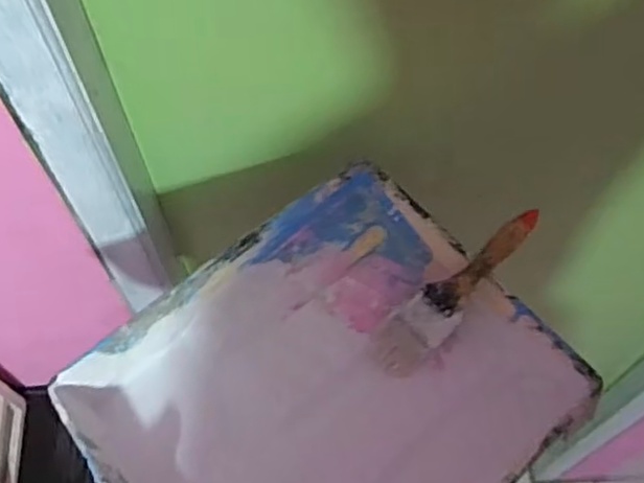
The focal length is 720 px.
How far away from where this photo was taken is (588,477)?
7.631 feet

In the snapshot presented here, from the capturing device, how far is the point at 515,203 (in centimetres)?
85.5

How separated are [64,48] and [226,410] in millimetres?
308

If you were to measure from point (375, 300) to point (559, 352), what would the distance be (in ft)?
0.52

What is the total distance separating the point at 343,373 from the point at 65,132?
11.70 inches

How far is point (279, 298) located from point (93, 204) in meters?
0.20

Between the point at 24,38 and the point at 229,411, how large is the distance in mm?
324

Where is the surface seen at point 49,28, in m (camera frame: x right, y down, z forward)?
(-0.182, -0.142, 0.485)

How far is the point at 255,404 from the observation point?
0.60 m

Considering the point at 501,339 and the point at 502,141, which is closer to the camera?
the point at 501,339

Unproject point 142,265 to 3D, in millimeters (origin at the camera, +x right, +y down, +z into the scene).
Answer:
(-194, 25, 785)

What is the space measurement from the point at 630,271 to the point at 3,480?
1100 millimetres

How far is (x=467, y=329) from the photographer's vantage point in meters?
0.62

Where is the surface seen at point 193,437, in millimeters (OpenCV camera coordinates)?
(-106, 162, 601)

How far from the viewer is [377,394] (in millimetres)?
594

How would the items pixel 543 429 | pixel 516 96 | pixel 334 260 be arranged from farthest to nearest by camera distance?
pixel 516 96 → pixel 334 260 → pixel 543 429

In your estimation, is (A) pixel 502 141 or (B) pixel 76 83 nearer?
(B) pixel 76 83

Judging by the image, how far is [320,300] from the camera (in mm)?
636

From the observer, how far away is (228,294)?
24.85 inches

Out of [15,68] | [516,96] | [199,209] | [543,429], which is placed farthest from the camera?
[199,209]

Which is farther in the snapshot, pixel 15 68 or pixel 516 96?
pixel 516 96

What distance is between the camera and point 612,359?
1.46 m

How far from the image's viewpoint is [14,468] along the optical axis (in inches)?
40.57
